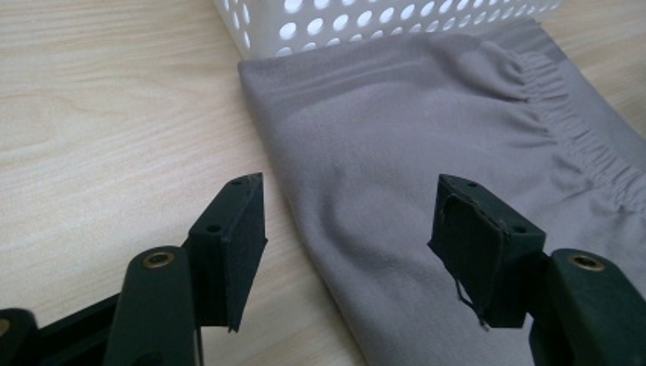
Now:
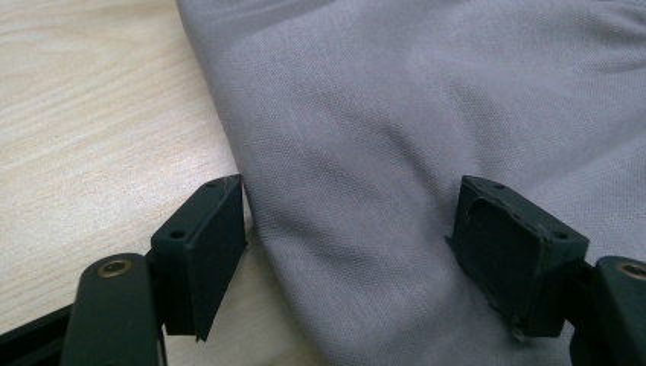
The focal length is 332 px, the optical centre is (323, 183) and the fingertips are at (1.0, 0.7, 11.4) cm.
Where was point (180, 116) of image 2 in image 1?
[238, 153]
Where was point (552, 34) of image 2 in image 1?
[486, 120]
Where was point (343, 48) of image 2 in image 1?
[360, 119]
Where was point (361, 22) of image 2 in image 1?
[370, 103]
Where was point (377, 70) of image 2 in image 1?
[380, 134]
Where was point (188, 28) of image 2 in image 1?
[249, 95]
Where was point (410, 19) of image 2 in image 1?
[400, 102]
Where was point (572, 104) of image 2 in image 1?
[496, 165]
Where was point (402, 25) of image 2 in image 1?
[395, 106]
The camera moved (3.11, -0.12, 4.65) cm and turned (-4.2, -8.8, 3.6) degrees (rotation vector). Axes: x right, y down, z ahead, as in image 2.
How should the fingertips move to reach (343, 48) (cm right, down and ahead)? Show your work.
Match in image 1: (360, 119)
Lens distortion: small
Corrected for the turn = (360, 119) rotated by (4.2, 8.8, -3.6) degrees = (409, 87)
Shift in x = 409 - 343 = 66 px
Pixels from centre = 409 - 323 = 86 px
Depth = (focal length * move right - pixels from centre * move ahead) / shift = (332 * 3.11 - 86 * 4.65) / 66 = (1032.52 - 399.9) / 66 = 632.62 / 66 = 9.6 cm
Right of the camera = (x - centre x) * depth / focal length = (343 - 323) * 9.6 / 332 = 0.6 cm
Down from the camera = (y - centre y) * depth / focal length = (48 - 183) * 9.6 / 332 = -3.9 cm
From the fingertips = (right, down, depth) - fingertips = (0.6, -3.9, 9.6) - (1.0, 0.7, 11.4) = (-0.4, -4.6, -1.8) cm
Between the fingers? no
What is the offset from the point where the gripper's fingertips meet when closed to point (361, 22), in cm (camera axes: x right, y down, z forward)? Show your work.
Match in image 1: (370, 103)
Lens distortion: small
Corrected for the turn = (370, 103) rotated by (4.2, 8.8, -3.6) degrees = (419, 69)
Shift in x = 419 - 361 = 58 px
Pixels from centre = 419 - 323 = 96 px
Depth = (focal length * move right - pixels from centre * move ahead) / shift = (332 * 3.11 - 96 * 4.65) / 58 = (1032.52 - 446.4) / 58 = 586.12 / 58 = 10.1 cm
Right of the camera = (x - centre x) * depth / focal length = (361 - 323) * 10.1 / 332 = 1.2 cm
Down from the camera = (y - centre y) * depth / focal length = (22 - 183) * 10.1 / 332 = -4.9 cm
From the fingertips = (right, down, depth) - fingertips = (1.2, -4.9, 10.1) - (1.0, 0.7, 11.4) = (0.2, -5.6, -1.3) cm
Between the fingers? no
